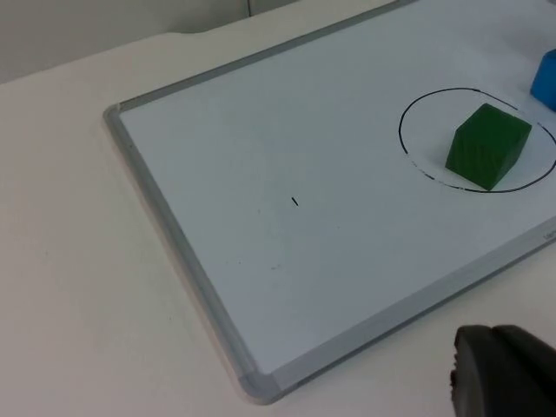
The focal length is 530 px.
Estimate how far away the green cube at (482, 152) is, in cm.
46.6
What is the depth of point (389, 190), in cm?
50.6
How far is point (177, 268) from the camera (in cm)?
46.6
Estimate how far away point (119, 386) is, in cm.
40.1
